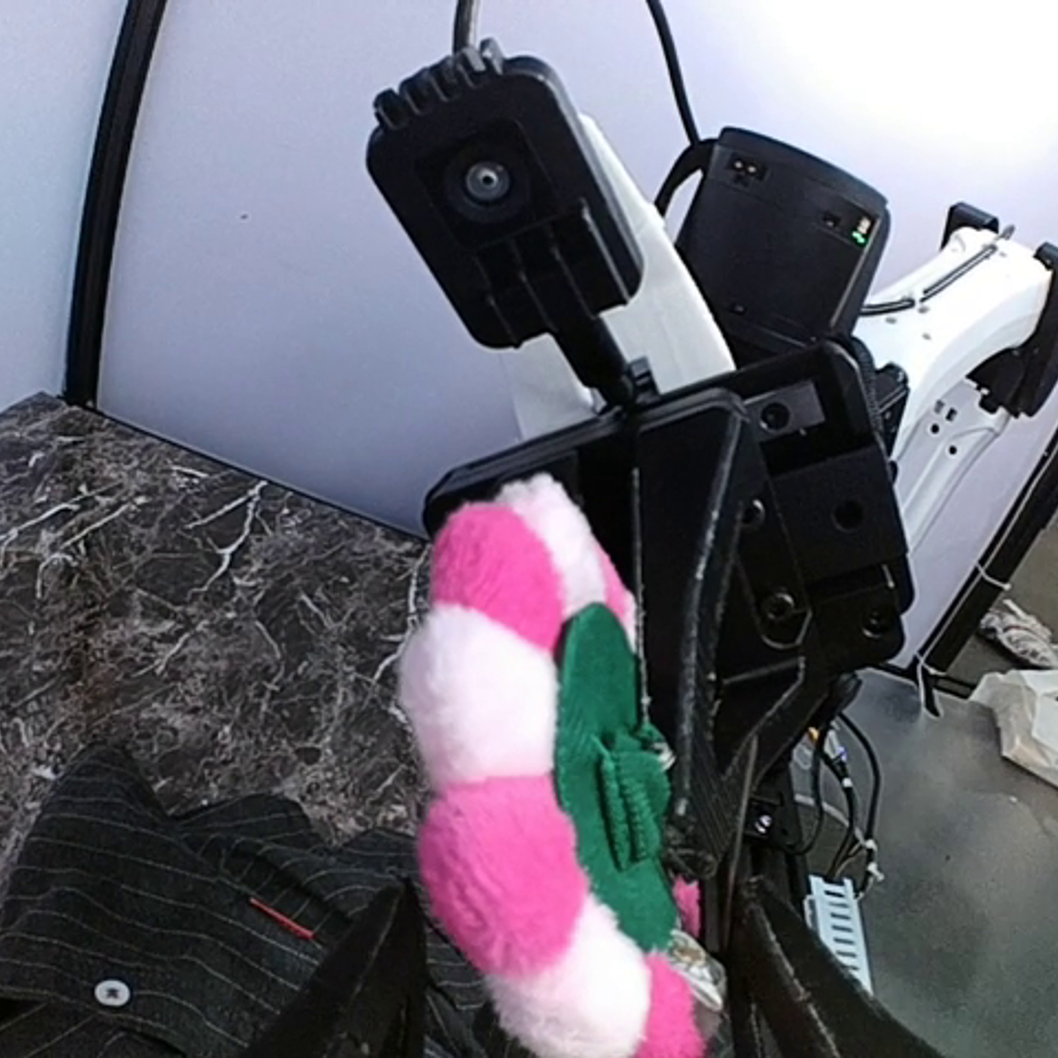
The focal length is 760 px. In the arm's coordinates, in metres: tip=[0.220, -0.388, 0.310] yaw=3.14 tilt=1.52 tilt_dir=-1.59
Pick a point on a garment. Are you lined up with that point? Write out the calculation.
Garment: pixel (148, 935)
Where the gripper would land if it went straight down: (562, 926)
Offset right in the image ≈ -0.096 m
Offset up in the image ≈ 0.064 m
Image right, in the arm's axes = (cos(yaw), sin(yaw)) = (cos(3.14), sin(3.14)) = (-1.000, 0.002)
Image up, in the arm's axes = (-sin(yaw), cos(yaw)) = (-0.002, -1.000)
Move = offset right × image right + offset up × image up = -0.096 × (-1.000, 0.002) + 0.064 × (-0.002, -1.000) = (0.096, -0.064) m
Goal = tip + move = (0.220, -0.388) + (0.096, -0.064) = (0.316, -0.452) m
Length of the move = √(0.096² + (-0.064)²) = 0.115 m
Lined up (within 0.02 m)? 0.115 ≥ 0.02, so no
